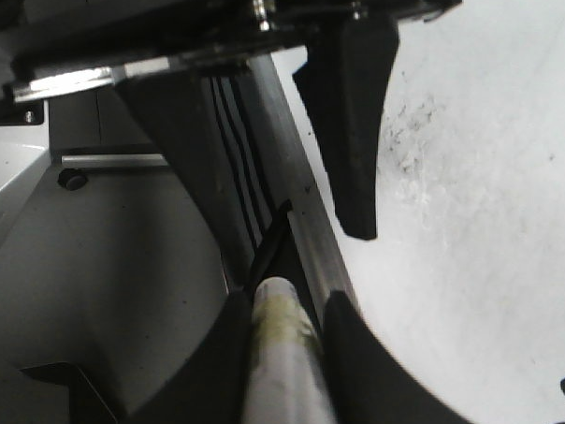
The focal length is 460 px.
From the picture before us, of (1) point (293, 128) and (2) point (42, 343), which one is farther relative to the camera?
(2) point (42, 343)

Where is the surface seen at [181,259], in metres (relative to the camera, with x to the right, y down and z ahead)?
(-0.259, 0.121, 1.172)

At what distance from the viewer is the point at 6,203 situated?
1.228 ft

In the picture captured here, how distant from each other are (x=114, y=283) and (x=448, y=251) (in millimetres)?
1044

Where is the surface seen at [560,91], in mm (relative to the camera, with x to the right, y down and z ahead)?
(145, -63, 239)

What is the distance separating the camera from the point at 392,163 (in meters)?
0.281

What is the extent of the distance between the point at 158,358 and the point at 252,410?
107.1cm

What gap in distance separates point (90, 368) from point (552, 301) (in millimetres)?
1060

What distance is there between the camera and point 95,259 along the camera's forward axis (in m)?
1.169

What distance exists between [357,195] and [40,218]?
1239mm

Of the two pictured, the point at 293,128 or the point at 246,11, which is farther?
the point at 293,128

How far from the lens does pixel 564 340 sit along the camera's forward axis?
0.207 metres

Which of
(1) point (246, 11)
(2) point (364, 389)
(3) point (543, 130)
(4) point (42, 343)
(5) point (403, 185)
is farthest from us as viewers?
(4) point (42, 343)

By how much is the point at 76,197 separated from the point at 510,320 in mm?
1208

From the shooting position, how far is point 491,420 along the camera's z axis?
0.697 ft

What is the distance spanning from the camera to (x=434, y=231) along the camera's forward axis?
0.253 metres

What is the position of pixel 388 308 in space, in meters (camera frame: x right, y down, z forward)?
(0.058, 0.053, 0.254)

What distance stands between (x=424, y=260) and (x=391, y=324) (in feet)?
0.128

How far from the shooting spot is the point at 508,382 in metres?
0.213

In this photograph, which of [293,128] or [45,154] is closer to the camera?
[293,128]

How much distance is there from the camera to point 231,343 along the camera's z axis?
0.296ft

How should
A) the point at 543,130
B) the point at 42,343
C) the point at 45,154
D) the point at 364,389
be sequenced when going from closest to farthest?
the point at 364,389
the point at 543,130
the point at 45,154
the point at 42,343

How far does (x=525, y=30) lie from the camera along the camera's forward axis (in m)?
0.259
